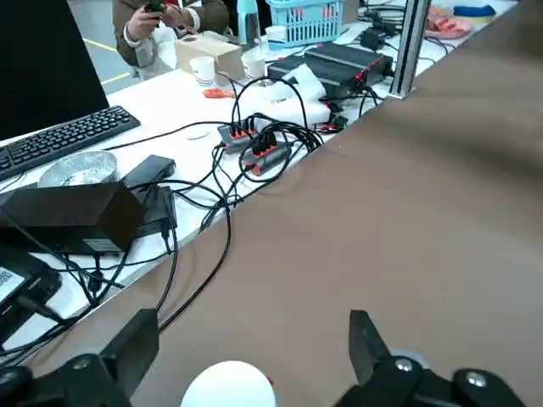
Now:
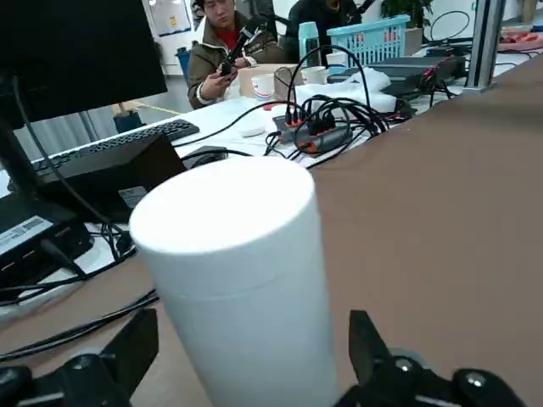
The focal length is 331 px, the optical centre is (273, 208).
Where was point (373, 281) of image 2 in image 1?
[306, 324]
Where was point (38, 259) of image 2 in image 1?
[15, 312]
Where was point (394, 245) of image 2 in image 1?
[322, 287]
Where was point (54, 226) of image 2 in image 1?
[27, 281]
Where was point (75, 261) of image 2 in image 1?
[49, 304]
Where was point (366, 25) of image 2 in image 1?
[305, 1]
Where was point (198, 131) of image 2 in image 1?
[139, 124]
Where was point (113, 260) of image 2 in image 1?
[87, 302]
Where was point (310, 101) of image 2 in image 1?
[252, 117]
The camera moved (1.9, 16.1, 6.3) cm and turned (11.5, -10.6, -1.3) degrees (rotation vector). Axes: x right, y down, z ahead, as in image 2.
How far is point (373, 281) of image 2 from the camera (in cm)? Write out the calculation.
Same point in image 1: (306, 324)
Lens distortion: small
Without the rotation = (306, 324) rotated by (-11.5, 10.6, 1.3) degrees = (373, 414)
Parallax in y = 414 - 281 = 133 px
Pixels from centre = 414 - 208 = 206 px
Depth = (focal length · move down - pixels from centre · move ahead) / parallax = (331 · 16.1 - 206 · 6.3) / 133 = (5329.1 - 1297.8) / 133 = 4031.3 / 133 = 30.3 cm
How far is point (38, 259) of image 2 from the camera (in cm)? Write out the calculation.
Same point in image 1: (15, 312)
Lens distortion: small
Without the rotation = (15, 312) rotated by (-11.5, 10.6, 1.3) degrees = (84, 368)
Parallax in y = 368 - 259 = 109 px
Pixels from centre = 368 - 208 = 160 px
Depth = (focal length · move down - pixels from centre · move ahead) / parallax = (331 · 16.1 - 160 · 6.3) / 109 = (5329.1 - 1008) / 109 = 4321.1 / 109 = 39.6 cm
